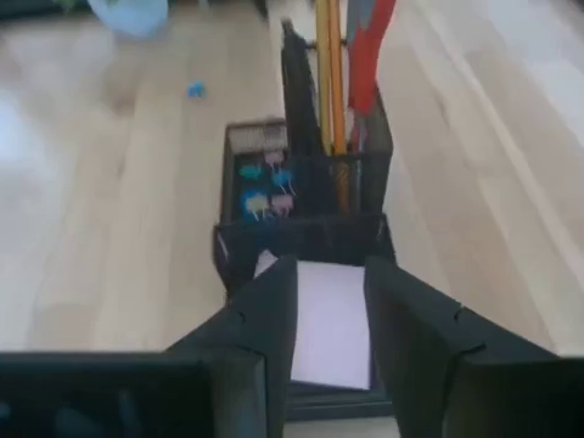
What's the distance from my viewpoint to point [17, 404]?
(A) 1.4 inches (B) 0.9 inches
A
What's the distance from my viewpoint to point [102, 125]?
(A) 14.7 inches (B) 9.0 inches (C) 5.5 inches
A
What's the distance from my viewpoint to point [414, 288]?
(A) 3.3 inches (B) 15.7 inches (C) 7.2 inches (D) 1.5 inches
A
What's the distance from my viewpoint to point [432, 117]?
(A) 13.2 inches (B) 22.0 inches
A
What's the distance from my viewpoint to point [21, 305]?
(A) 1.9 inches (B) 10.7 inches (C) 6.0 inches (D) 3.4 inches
B
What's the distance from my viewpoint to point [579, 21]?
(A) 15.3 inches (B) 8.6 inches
A
